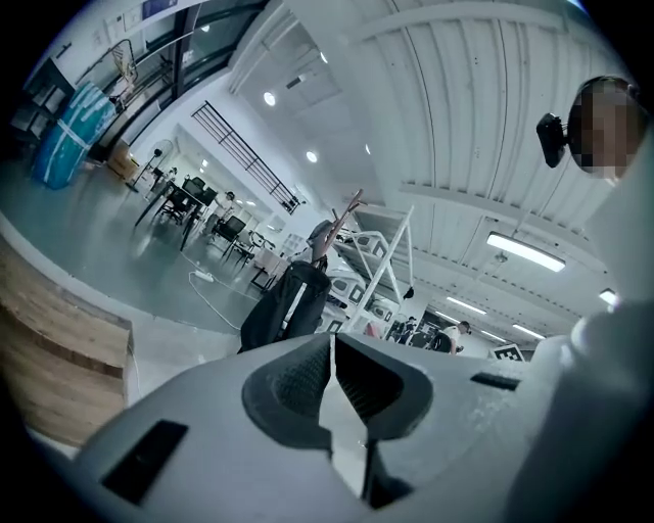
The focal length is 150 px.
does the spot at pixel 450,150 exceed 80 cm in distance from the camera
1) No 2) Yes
2
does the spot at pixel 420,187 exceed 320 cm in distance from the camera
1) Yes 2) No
2
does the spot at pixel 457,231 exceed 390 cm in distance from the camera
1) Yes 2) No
2
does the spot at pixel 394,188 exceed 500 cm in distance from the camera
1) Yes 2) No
2
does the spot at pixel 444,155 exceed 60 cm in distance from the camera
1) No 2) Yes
2
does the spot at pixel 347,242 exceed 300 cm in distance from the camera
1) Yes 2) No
2
